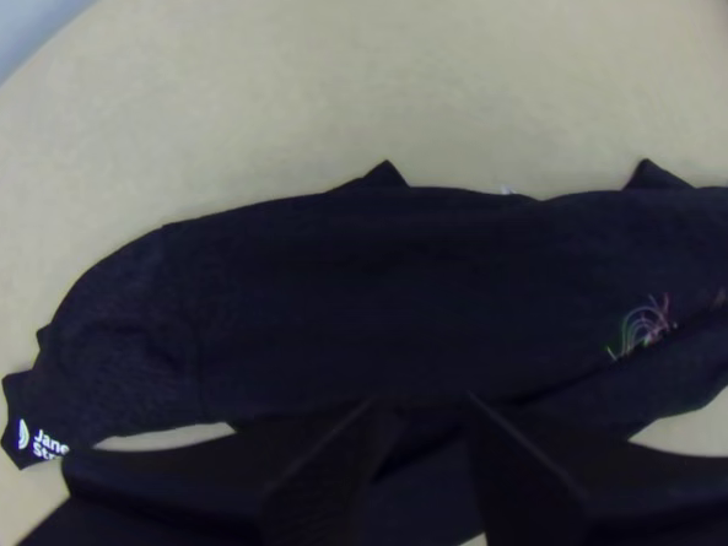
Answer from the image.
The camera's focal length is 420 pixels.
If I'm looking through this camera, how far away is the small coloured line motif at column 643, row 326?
~20.3 centimetres
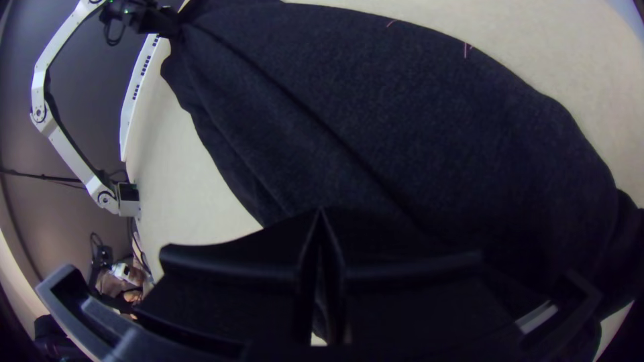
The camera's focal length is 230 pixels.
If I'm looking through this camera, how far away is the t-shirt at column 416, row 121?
~10.1 centimetres
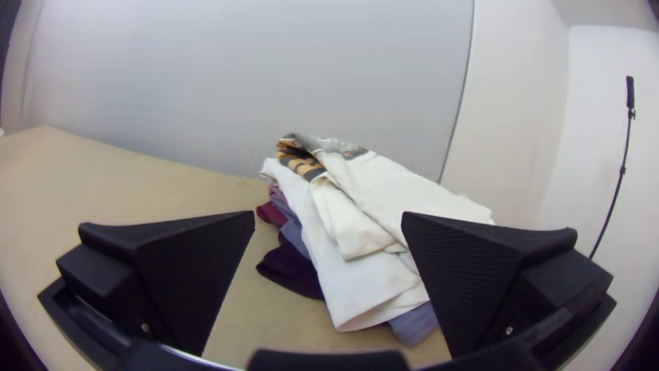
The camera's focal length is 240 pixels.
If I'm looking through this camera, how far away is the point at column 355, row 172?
~29.1 centimetres
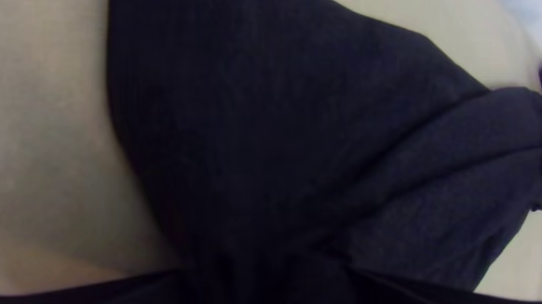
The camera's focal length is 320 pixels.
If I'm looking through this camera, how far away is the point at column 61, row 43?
~8.2 centimetres
